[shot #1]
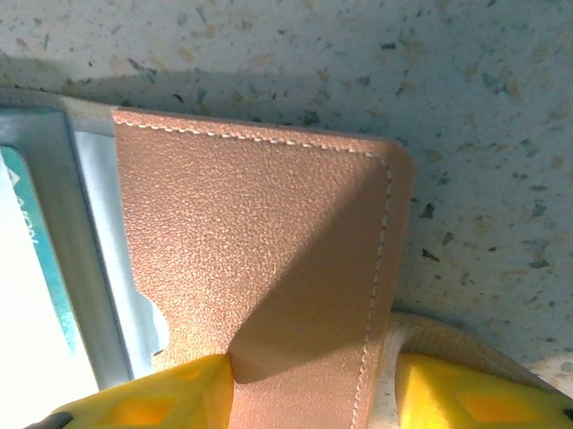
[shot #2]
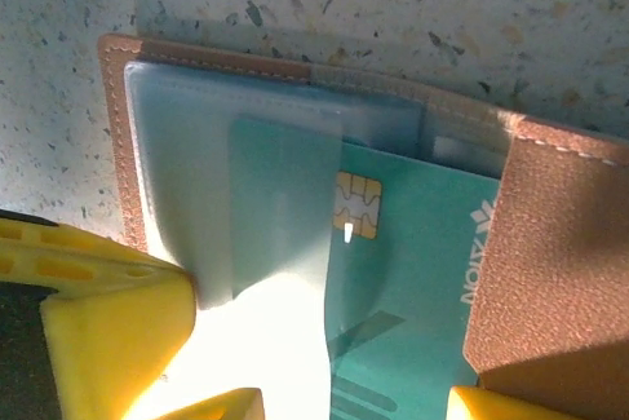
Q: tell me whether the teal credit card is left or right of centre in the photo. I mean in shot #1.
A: Left.
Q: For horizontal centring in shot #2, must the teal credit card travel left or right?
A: Left.
